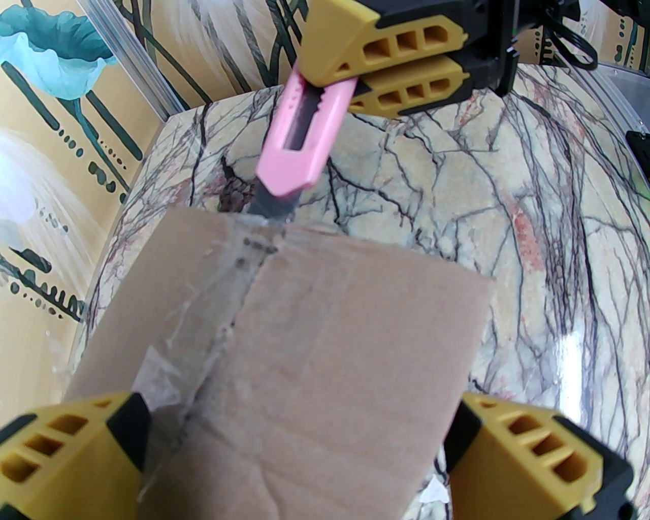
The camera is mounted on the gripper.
- how far the box near 330,356 from the knife near 297,141
(Unit: centimetres) Round it. Digits only.
= 8
- how far the surface at 426,439 from the surface at 396,268
(Unit: centimetres) Round it. Digits only.
= 5
- how far the surface at 574,290 from the surface at 419,120
(Unit: centimetres) Round it. Digits only.
= 25
- how far the surface at 447,488 from the surface at 464,481
(Unit: centimetres) Round it. Digits only.
= 15
- Do you think the surface at 464,481 or the knife near 297,141 is closer to the camera?
= surface at 464,481
- Depth difference? the surface at 447,488 vs. the box near 330,356. (Unit: centimetres) Round it. Digits only.
= 9
